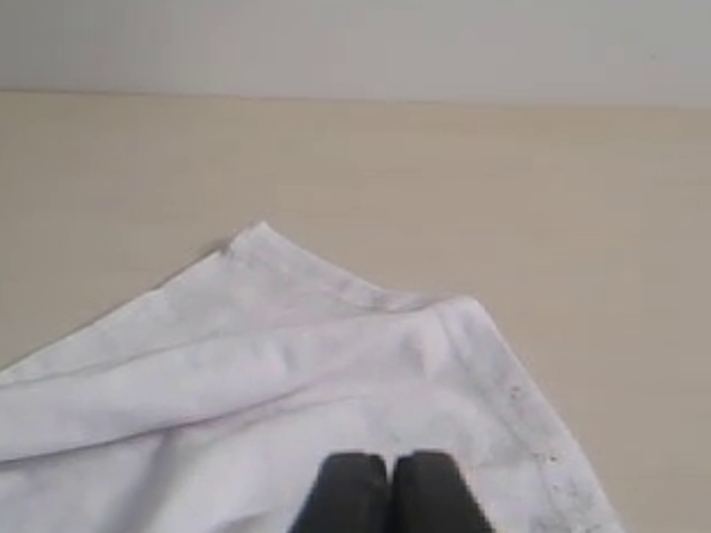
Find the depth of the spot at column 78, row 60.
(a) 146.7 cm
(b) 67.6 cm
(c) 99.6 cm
b
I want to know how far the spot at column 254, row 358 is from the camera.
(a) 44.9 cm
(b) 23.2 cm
a
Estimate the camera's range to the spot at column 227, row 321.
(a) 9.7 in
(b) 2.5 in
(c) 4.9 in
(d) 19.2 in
d
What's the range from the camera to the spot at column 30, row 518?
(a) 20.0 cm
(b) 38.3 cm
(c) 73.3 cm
b
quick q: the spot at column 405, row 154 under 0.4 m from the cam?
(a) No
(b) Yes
a
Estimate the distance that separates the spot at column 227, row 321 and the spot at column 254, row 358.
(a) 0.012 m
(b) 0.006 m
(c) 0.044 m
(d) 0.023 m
c
